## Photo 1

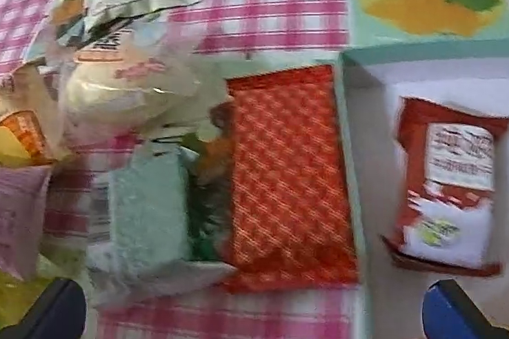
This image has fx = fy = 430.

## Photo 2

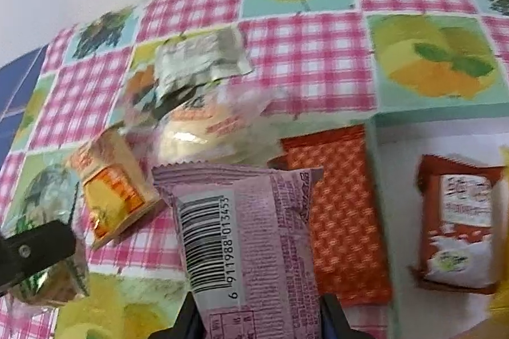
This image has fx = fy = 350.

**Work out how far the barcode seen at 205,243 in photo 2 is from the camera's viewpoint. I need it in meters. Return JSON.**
{"value_m": 0.102}

